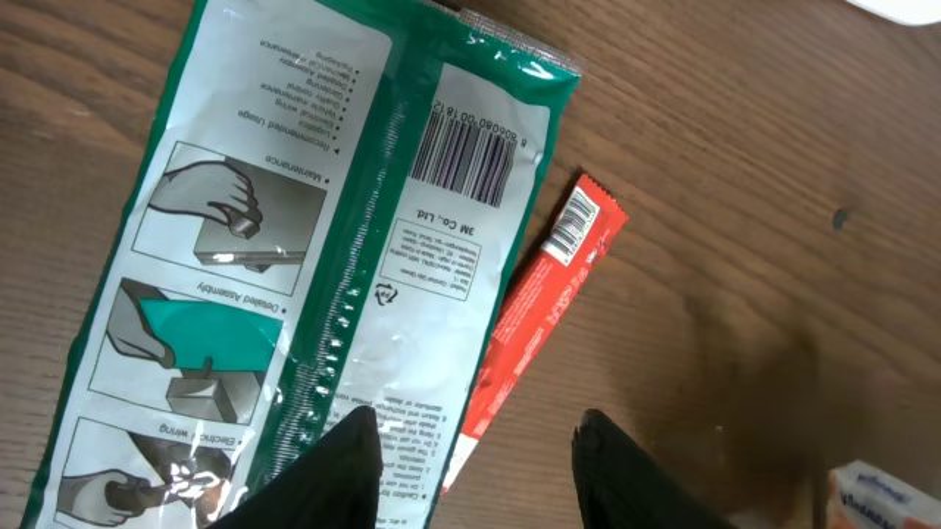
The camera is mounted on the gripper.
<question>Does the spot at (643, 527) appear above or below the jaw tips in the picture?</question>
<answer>below</answer>
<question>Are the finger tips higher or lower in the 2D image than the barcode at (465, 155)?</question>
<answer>lower</answer>
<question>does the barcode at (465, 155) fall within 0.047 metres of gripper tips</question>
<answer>no</answer>
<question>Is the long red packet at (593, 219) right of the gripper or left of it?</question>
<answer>right</answer>
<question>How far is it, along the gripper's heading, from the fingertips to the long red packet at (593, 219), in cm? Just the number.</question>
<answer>13.1</answer>
